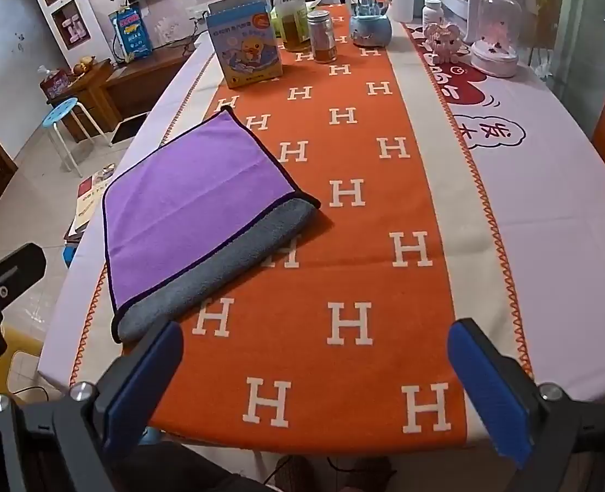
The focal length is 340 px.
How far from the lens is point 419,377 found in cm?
28.4

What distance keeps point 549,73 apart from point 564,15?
18.7 centimetres

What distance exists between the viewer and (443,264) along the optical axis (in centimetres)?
34.4

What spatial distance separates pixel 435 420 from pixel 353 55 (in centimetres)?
70.2

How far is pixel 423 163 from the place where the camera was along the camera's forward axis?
43.2 centimetres

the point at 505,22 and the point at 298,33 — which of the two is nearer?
the point at 505,22

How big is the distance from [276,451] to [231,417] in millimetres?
55

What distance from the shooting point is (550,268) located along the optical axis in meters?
0.309

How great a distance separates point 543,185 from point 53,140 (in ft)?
10.950

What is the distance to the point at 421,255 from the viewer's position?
356 mm

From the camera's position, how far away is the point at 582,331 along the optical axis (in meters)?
0.260

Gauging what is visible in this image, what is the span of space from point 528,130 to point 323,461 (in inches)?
38.75

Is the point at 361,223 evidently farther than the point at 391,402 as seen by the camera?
Yes

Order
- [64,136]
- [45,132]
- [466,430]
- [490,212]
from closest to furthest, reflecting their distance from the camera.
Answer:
[466,430] → [490,212] → [64,136] → [45,132]

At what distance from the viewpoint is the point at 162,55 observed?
2017mm

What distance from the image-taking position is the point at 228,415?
0.296 meters

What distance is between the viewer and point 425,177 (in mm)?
419

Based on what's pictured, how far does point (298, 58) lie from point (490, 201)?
0.545 metres

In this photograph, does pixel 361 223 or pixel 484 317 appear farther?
pixel 361 223

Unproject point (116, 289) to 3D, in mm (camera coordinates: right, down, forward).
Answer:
(-251, 62, 401)

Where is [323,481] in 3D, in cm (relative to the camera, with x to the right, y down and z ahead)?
(5.4, 70.5, 81.7)

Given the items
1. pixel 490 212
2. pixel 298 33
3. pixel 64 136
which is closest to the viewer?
pixel 490 212

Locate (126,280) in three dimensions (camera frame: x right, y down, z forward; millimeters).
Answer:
(-237, 49, 406)
